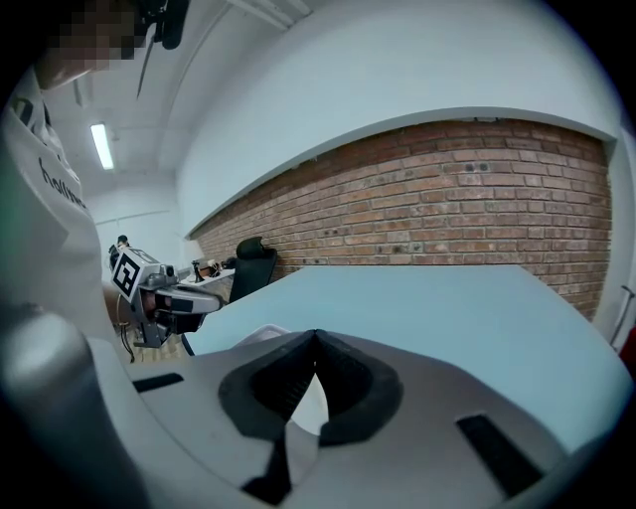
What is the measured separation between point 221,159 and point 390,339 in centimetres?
179.7

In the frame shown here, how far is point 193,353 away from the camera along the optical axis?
304 millimetres

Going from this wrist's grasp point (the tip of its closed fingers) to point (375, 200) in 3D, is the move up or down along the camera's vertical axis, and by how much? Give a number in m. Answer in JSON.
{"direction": "up", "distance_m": 0.344}

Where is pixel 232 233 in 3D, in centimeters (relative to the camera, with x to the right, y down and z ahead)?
(-98.4, -27.6, 157.0)

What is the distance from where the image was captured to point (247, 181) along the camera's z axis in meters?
1.021

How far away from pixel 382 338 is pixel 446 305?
227mm

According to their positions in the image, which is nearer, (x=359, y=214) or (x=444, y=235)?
(x=444, y=235)

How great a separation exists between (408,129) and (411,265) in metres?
0.671

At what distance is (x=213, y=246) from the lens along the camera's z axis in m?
2.012

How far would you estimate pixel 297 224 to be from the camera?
3.352ft

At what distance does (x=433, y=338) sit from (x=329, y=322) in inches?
10.25

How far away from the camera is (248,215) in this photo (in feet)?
4.301

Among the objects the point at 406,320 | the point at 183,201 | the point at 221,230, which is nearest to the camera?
the point at 406,320

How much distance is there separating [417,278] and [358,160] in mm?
648

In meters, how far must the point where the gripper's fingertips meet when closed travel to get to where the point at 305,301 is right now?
0.448

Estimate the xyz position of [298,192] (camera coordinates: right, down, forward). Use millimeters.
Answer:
(-132, -434, 954)

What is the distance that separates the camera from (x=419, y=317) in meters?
0.331

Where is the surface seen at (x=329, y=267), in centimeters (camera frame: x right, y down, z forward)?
(6.8, 6.5, 91.3)

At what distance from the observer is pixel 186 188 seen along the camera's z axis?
6.488 ft

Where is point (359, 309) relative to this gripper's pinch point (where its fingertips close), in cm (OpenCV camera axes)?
(13.0, 10.5, 32.4)

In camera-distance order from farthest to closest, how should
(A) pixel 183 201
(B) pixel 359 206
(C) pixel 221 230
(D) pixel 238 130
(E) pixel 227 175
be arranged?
(A) pixel 183 201 → (C) pixel 221 230 → (E) pixel 227 175 → (D) pixel 238 130 → (B) pixel 359 206

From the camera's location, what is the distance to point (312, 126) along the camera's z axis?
642 mm

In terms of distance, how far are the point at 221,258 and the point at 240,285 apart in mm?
1048

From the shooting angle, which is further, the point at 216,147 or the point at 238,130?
the point at 216,147

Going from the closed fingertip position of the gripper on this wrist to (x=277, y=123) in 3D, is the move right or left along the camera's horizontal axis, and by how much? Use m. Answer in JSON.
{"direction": "left", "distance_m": 0.247}

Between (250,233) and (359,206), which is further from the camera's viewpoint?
(250,233)

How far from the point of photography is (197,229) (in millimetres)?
2345
